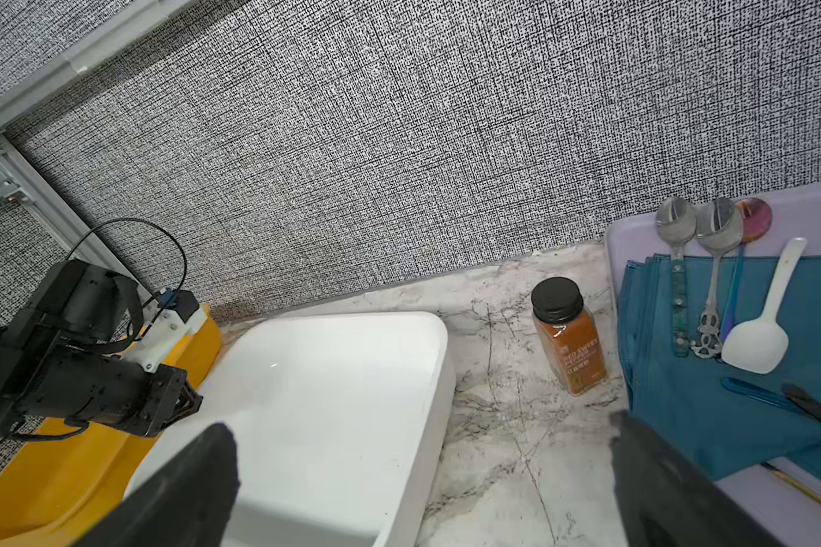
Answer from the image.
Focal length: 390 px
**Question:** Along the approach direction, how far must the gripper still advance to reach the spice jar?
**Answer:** About 20.7 cm.

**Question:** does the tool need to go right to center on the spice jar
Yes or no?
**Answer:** Yes.

